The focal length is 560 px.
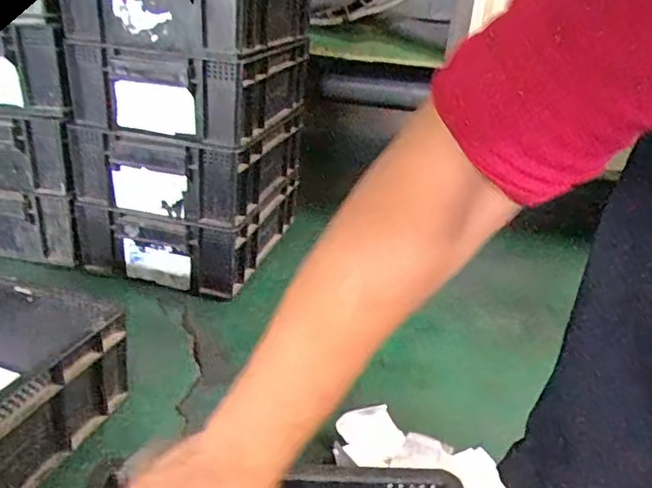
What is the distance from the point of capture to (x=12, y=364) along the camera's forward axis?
2.006 ft

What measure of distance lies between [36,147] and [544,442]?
0.71 m

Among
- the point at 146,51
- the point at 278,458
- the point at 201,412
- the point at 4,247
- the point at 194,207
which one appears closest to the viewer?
the point at 278,458

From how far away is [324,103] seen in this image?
3.433 feet

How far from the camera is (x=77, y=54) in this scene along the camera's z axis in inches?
28.08

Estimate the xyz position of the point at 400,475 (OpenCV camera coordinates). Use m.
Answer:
(0.051, 0.159, 0.387)

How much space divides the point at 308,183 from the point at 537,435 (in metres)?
0.74

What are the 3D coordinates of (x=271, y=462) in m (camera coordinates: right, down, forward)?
(-0.030, 0.122, 0.315)

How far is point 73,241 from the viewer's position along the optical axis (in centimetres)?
80.5

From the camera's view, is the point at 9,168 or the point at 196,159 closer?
the point at 196,159

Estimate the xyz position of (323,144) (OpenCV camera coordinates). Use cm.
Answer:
(-0.4, -18.9, 107.0)

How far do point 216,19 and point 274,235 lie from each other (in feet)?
1.36

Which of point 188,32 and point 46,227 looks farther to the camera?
point 46,227

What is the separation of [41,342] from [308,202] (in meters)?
0.58

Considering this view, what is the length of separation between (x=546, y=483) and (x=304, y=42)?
0.76m

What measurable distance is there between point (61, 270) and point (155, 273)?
144mm

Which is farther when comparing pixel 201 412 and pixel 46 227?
pixel 46 227

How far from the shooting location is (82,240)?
806 mm

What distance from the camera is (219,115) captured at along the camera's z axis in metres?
0.76

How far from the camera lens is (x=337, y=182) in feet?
3.76

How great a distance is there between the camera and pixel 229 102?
29.08 inches

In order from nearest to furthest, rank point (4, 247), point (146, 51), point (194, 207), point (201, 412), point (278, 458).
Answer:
1. point (278, 458)
2. point (201, 412)
3. point (146, 51)
4. point (194, 207)
5. point (4, 247)

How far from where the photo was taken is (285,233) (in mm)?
1057
